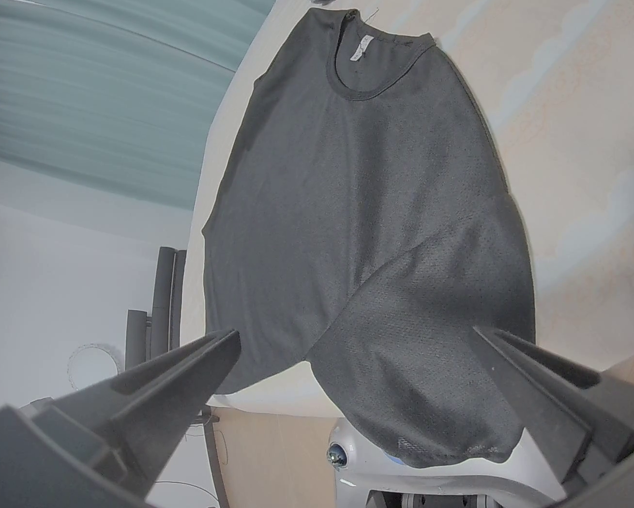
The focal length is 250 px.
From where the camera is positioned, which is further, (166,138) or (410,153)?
(166,138)

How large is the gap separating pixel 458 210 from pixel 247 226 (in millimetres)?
328

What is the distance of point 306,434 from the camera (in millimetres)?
964

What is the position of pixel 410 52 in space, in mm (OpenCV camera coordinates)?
(70, -153, 145)

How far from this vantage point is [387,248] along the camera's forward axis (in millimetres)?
153

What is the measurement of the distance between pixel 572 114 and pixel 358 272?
0.500 feet

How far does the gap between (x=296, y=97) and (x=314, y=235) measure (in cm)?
21.2

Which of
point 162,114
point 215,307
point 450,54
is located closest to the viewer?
point 450,54

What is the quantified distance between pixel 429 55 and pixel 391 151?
76mm

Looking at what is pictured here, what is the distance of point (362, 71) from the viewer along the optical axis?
19.6cm

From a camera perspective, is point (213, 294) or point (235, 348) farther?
point (213, 294)

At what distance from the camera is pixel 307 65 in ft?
0.943

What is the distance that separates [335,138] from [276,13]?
3.008ft

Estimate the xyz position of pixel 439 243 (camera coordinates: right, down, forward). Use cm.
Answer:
(6.3, -0.4, 12.1)

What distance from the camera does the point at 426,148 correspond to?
13.6cm

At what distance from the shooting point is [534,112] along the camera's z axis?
0.267 ft

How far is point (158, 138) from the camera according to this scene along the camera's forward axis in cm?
173.9

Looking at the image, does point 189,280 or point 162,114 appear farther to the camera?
point 162,114

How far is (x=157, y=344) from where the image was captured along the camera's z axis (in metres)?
1.935

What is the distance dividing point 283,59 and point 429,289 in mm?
390

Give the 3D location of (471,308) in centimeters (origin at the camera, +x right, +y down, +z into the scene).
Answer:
(7.1, 2.8, 10.5)

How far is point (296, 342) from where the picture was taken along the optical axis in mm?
230

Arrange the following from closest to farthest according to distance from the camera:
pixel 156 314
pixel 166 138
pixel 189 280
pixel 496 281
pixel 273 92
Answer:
pixel 496 281 < pixel 273 92 < pixel 189 280 < pixel 166 138 < pixel 156 314
